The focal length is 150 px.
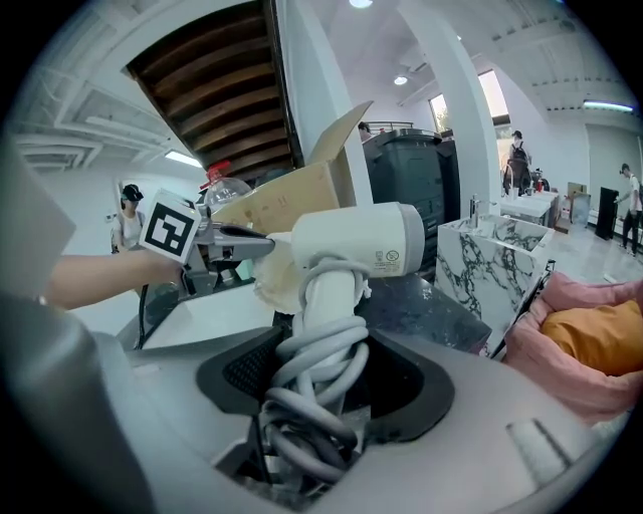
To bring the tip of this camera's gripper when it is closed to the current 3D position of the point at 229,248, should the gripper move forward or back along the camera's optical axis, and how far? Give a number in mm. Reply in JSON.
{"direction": "forward", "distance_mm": 89}

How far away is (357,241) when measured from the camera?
10.2 centimetres

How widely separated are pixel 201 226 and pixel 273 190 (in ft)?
1.024

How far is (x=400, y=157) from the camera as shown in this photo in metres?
0.718

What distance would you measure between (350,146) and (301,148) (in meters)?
1.699

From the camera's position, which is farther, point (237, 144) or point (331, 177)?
point (237, 144)

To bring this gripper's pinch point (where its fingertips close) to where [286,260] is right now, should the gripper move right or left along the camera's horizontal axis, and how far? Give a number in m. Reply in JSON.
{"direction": "left", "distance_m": 0.058}

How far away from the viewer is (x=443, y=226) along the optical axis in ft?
1.969

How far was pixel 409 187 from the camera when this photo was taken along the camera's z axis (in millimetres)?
774

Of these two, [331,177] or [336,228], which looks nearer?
[336,228]

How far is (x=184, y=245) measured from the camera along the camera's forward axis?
0.468 feet

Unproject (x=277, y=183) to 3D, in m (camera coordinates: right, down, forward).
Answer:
(-0.143, -0.217, 0.428)

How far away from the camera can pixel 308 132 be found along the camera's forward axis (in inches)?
47.22

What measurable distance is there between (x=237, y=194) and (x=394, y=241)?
2.269ft

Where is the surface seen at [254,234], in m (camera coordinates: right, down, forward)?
(-0.127, -0.036, 0.259)

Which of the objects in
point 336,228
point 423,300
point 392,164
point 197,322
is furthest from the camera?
point 392,164

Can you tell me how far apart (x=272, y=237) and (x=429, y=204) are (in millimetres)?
995

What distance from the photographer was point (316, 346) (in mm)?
68

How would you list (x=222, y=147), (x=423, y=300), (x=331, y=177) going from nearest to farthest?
(x=423, y=300)
(x=331, y=177)
(x=222, y=147)

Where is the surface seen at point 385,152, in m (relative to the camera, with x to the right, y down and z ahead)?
(0.345, -0.583, 0.733)

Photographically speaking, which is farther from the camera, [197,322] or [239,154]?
[239,154]

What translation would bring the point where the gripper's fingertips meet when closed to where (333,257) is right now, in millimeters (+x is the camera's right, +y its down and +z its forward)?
(13, -51, 1)

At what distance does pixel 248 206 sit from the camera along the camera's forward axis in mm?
445

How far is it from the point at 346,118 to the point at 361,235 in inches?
24.83

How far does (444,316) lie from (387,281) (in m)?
0.123

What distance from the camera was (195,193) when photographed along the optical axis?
98.58 inches

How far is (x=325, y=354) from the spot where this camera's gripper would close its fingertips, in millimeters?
41
